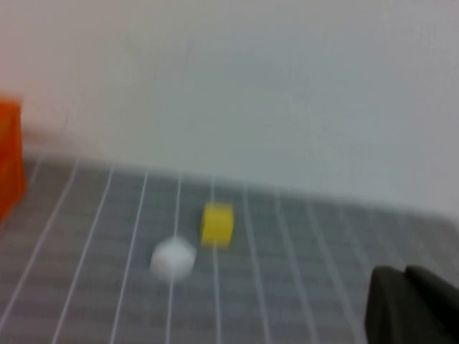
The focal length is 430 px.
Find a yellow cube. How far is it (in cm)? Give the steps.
Pixel: (217, 225)
Edges: (201, 223), (233, 226)
Size in pixels = √((233 − 201)² + (226 − 223)²) = 32 px
True size ≈ 3.8 cm
Depth = focal length × true size / size in pixels = 430 × 3.8 / 32 = 51.1 cm
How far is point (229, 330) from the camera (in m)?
0.430
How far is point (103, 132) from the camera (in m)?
0.624
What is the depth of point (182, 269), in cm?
46.8
